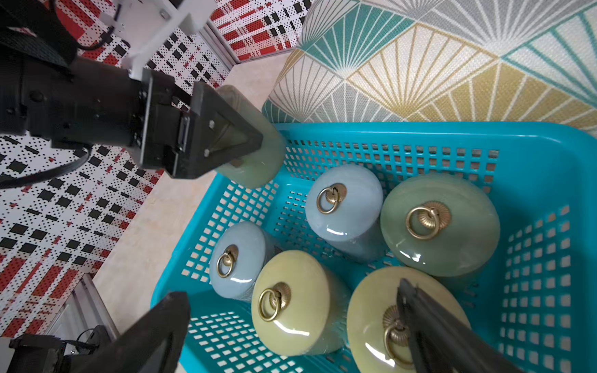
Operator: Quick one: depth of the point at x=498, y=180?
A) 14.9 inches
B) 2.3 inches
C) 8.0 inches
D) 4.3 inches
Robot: C)
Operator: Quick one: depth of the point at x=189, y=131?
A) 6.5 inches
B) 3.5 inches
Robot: A)
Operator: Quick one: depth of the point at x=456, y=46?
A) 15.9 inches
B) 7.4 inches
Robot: B)
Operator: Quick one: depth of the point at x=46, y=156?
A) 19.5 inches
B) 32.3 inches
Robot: A)
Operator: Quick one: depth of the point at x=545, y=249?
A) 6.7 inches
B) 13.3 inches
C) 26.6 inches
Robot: A)
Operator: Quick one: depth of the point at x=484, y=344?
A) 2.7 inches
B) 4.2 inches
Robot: A)
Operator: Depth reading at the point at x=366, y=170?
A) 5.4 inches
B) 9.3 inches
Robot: B)
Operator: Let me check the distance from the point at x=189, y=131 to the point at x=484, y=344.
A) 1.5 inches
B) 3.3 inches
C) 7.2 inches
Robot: C)
